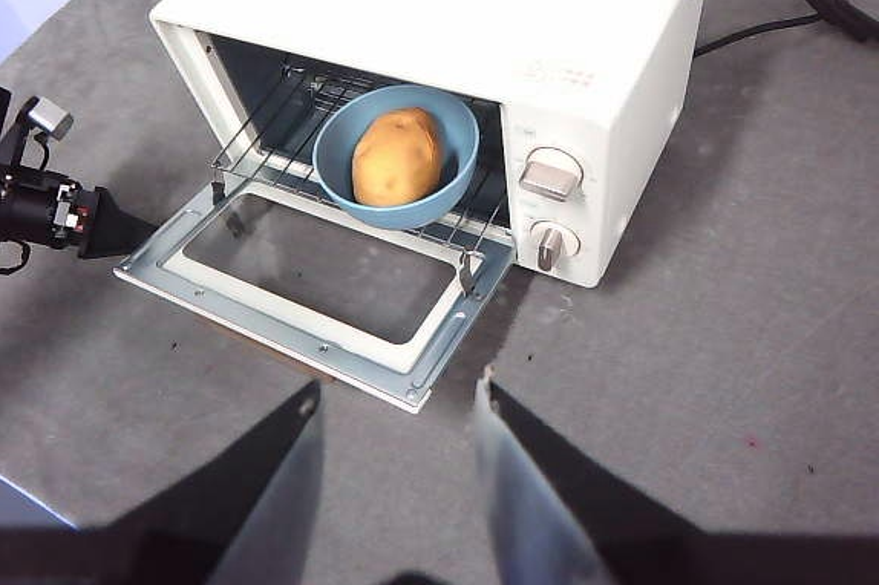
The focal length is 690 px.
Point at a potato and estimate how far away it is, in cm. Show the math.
Location: (397, 160)
Edge pixels: (352, 156), (441, 156)
Size in the image = 441 - 352 = 89 px
Physical size ~ 6.4 cm
Depth = focal length * physical size / size in the image = 690 * 6.4 / 89 = 49.6 cm
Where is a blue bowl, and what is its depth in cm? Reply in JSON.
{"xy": [336, 143], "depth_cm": 51.4}
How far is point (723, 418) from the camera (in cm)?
47.6
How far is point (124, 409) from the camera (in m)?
0.565
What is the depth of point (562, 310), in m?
0.546
